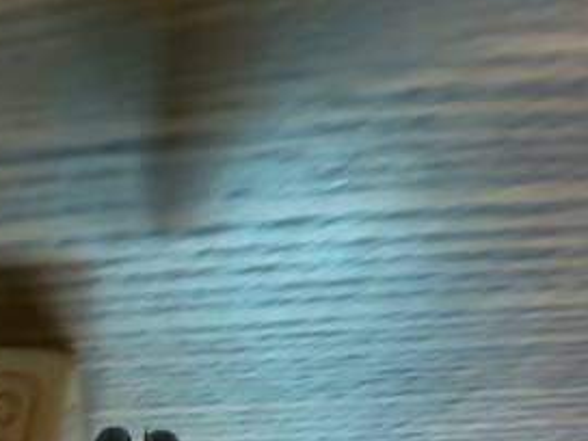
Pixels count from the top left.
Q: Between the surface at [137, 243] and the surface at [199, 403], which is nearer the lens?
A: The surface at [137, 243]
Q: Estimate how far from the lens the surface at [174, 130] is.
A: 10.0cm
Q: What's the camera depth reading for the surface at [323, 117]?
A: 10.1cm
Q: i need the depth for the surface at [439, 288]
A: 12.0cm
